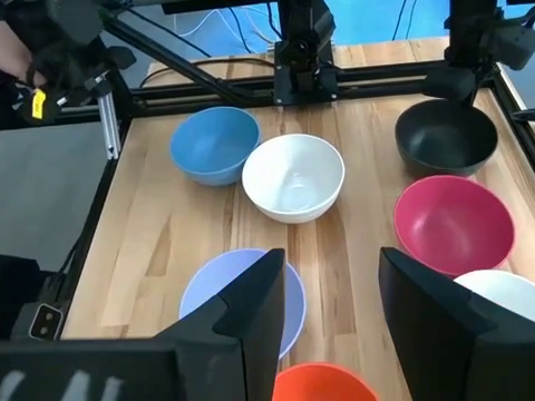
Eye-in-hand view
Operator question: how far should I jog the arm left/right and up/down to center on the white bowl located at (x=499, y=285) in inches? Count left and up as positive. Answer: [-8.9, -7.4]
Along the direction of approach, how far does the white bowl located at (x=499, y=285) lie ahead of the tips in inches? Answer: 10.7
